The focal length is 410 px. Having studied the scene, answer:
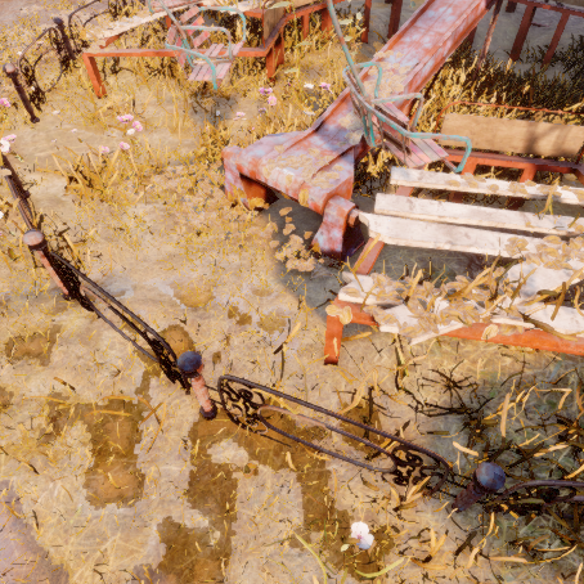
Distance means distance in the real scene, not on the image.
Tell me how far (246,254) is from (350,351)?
1.68 m

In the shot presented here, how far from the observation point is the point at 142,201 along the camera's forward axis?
528 cm

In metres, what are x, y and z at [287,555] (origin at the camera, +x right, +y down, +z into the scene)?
(-0.03, 1.76, 2.61)

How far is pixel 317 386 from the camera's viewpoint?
348 cm

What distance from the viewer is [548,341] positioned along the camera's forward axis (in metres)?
2.90

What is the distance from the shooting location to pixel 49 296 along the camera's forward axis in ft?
13.4

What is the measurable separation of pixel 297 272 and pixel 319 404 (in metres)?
1.58

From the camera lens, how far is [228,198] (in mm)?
5191

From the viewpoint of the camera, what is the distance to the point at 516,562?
95.4 inches

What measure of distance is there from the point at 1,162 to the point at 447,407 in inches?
190

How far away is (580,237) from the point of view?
347cm

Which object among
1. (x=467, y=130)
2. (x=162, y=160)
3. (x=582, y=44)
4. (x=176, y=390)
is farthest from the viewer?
(x=582, y=44)

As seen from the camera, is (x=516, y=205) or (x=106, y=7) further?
(x=106, y=7)

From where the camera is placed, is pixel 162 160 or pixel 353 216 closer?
pixel 353 216

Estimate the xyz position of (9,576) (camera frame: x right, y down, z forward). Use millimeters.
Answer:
(-1795, 1823, 2575)

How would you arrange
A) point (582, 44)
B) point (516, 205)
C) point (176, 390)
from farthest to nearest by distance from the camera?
point (582, 44), point (516, 205), point (176, 390)

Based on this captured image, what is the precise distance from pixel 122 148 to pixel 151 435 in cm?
405

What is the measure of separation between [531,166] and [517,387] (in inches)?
103

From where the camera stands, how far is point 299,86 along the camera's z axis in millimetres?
7031

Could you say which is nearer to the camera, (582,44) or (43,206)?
(43,206)

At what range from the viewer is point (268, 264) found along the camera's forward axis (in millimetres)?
4516

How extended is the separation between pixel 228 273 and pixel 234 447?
6.25 ft

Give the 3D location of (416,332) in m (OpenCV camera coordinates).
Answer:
(0.87, 0.29, 2.81)
